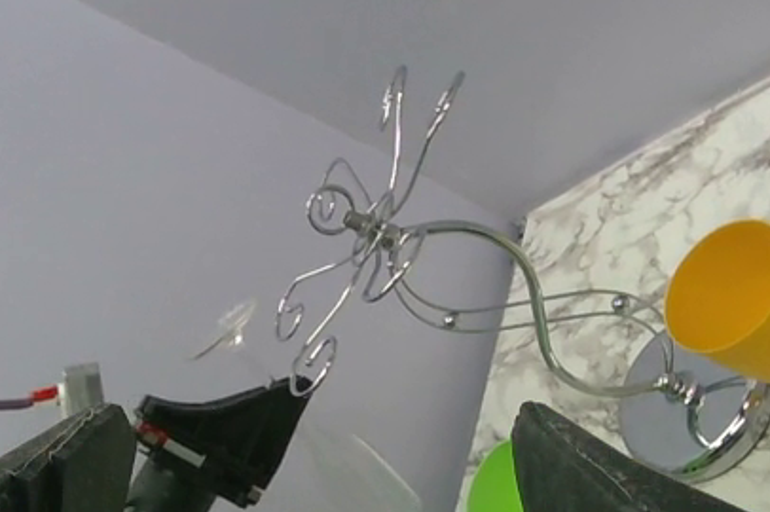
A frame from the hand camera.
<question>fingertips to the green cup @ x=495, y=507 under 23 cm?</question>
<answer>nope</answer>
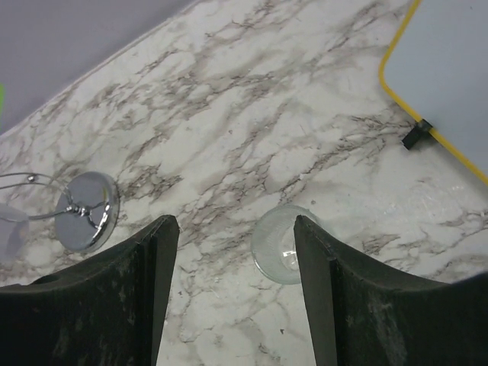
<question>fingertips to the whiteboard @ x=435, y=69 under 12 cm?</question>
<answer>nope</answer>
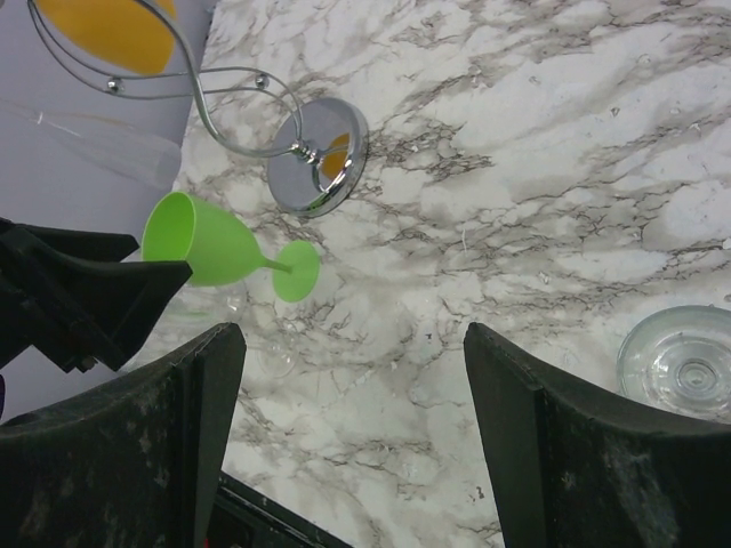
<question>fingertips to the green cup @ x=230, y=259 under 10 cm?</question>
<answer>nope</answer>
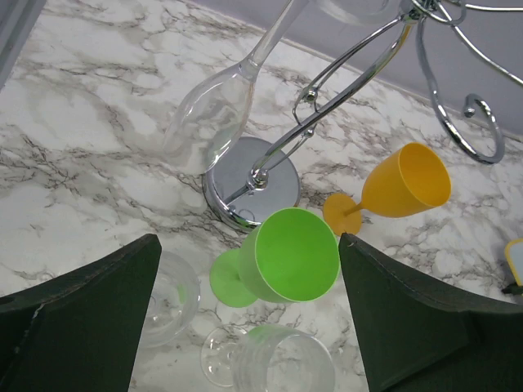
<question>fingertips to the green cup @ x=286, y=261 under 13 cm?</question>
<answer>nope</answer>
